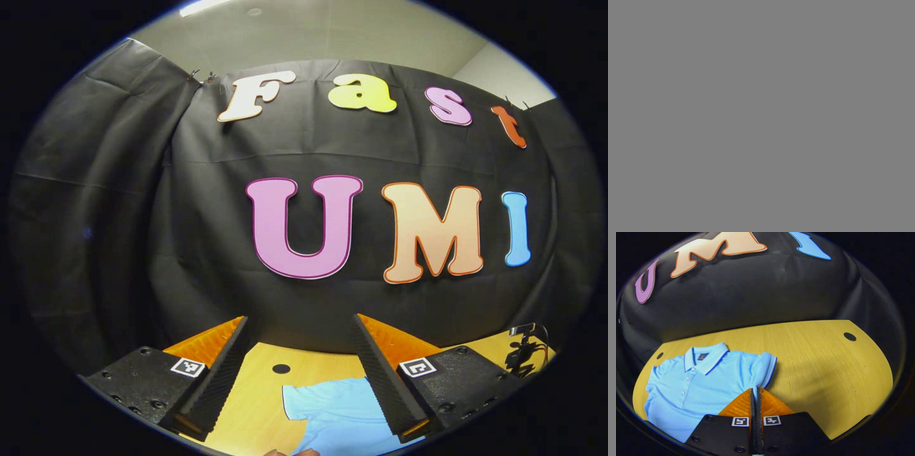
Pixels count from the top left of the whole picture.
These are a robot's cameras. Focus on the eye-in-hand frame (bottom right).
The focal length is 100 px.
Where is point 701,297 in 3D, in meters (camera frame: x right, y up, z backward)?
(-0.219, 0.190, -0.256)

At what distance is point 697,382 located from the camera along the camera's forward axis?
184 millimetres

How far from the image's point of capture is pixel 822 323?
322 millimetres

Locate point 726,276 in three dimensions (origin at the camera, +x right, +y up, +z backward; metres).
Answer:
(-0.115, 0.247, -0.225)

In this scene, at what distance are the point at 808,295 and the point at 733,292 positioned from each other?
0.858 feet

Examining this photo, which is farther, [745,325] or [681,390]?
[745,325]

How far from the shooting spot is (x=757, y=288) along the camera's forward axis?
27.4cm

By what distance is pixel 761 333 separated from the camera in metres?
0.31

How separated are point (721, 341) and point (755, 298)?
0.20 meters

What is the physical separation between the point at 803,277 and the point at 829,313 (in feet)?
0.71

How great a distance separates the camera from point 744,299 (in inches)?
11.64

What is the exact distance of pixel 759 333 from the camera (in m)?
0.31

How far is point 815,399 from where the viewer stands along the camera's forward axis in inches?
4.99

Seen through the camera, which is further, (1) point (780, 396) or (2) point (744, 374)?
(2) point (744, 374)

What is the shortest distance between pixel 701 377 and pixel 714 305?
270 millimetres

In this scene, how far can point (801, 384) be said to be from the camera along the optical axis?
0.16 m

